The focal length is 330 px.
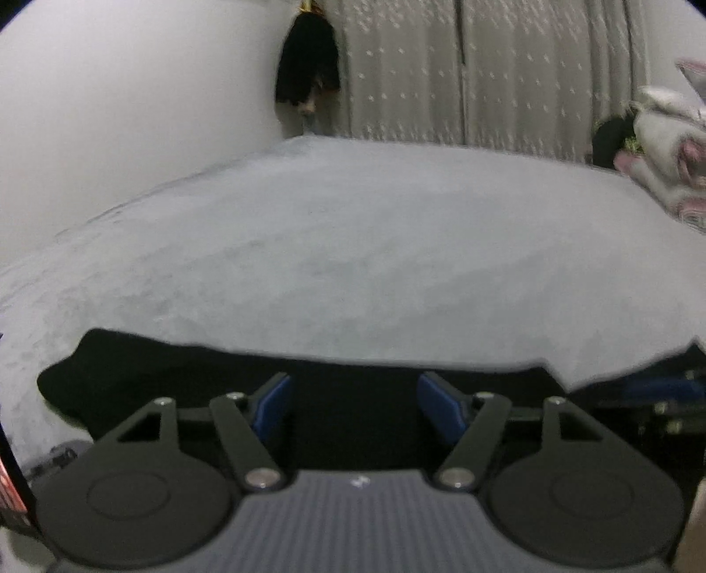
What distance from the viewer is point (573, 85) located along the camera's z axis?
59.76 inches

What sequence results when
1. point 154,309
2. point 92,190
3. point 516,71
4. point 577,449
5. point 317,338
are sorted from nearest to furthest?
point 577,449 < point 317,338 < point 154,309 < point 92,190 < point 516,71

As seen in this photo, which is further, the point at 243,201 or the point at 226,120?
the point at 226,120

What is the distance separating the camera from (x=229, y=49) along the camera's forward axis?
1614mm

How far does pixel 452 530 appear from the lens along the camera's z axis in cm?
4.5

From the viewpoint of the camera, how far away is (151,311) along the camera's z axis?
10.86 inches

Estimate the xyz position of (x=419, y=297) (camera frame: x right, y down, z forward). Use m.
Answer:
(0.049, -0.003, 0.273)

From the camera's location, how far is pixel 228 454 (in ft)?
0.214

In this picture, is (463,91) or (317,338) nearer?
(317,338)

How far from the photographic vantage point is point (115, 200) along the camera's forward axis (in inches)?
52.21

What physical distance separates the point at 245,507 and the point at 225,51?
2.489 meters

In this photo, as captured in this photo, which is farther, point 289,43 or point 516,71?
point 289,43

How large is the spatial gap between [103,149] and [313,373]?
72.10 inches

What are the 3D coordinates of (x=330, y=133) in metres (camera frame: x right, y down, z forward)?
(-0.254, -1.387, 2.454)

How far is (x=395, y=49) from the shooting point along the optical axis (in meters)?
1.883

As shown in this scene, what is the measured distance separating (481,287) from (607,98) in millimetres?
2403

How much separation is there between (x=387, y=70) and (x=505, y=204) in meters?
2.165

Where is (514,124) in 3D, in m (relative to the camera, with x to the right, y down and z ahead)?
(1.067, -1.227, 1.858)

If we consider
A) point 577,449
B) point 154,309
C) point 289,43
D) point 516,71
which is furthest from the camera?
point 289,43

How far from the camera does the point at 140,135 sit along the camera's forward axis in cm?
133.3

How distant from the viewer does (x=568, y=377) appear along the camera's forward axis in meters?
0.182

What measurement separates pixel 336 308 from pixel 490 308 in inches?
5.01

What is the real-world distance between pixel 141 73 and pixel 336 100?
1540mm
